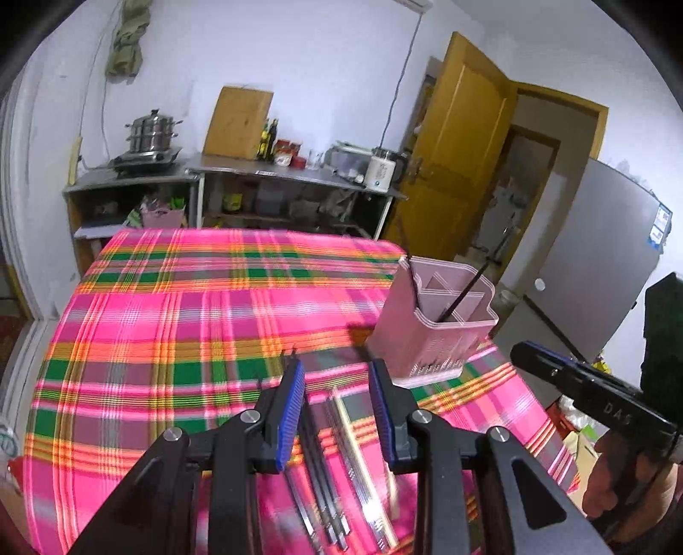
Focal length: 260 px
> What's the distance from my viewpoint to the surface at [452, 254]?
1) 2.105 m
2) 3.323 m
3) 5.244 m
1
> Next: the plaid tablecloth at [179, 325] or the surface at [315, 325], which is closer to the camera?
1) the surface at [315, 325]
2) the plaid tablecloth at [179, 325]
2
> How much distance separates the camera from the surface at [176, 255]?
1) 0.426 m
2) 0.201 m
1
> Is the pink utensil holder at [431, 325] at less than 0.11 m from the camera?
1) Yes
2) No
2
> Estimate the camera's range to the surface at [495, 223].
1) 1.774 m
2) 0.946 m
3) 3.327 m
3
